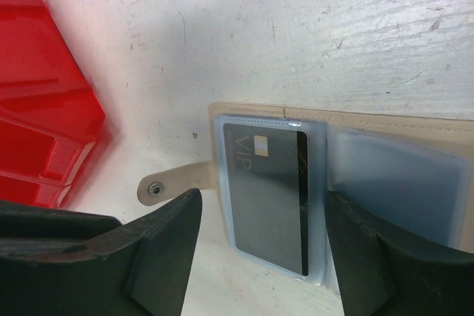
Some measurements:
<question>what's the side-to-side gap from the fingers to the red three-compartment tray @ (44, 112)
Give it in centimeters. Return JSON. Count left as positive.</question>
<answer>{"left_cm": 18.4}</answer>
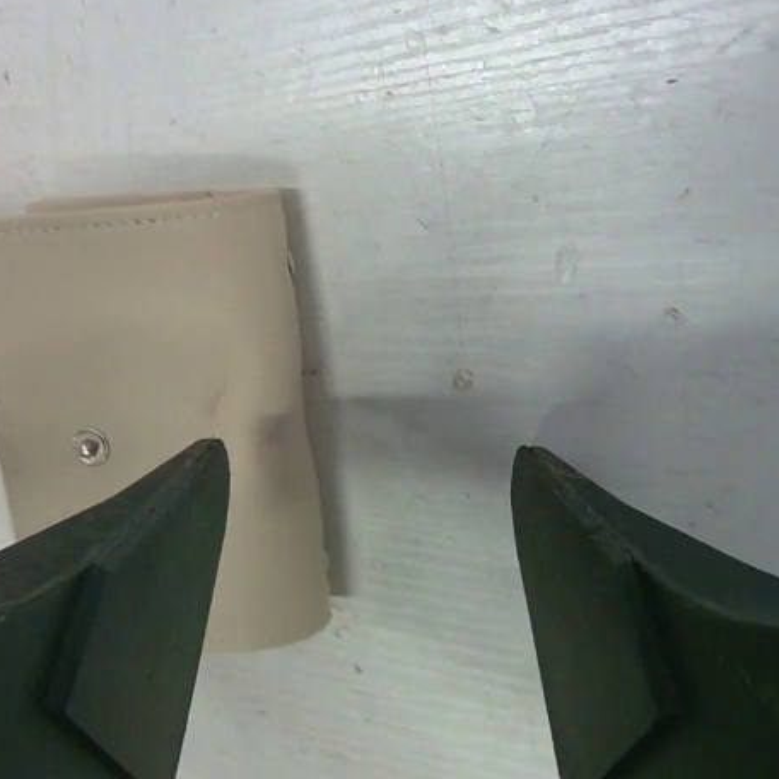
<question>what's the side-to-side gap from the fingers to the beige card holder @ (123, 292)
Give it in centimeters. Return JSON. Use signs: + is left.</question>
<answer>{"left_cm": 5.1}</answer>
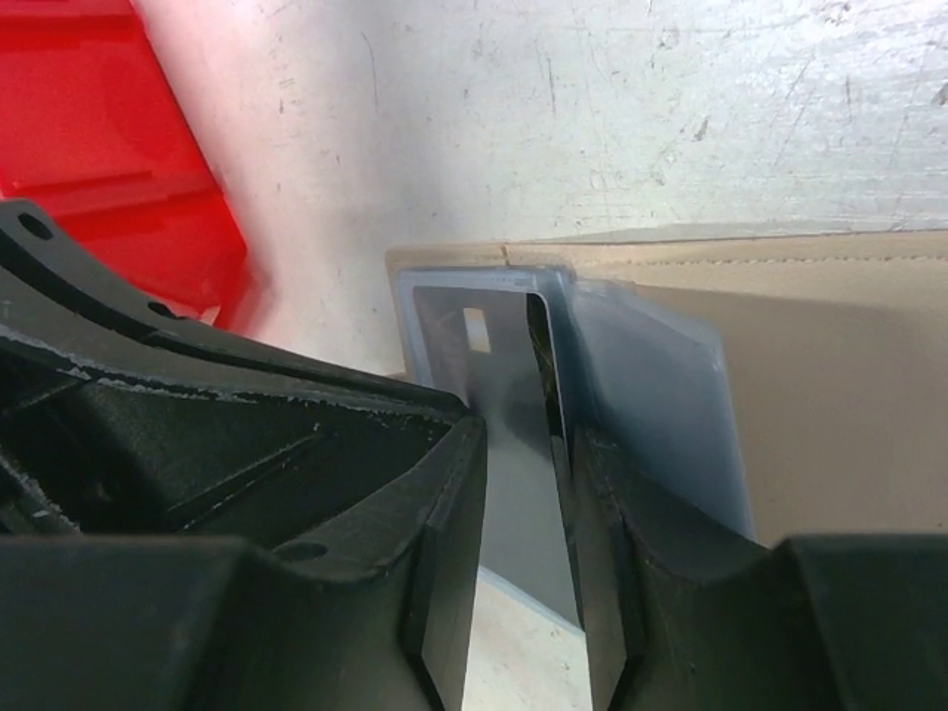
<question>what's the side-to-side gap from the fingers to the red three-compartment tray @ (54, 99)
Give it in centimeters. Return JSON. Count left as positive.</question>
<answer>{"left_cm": 19.6}</answer>
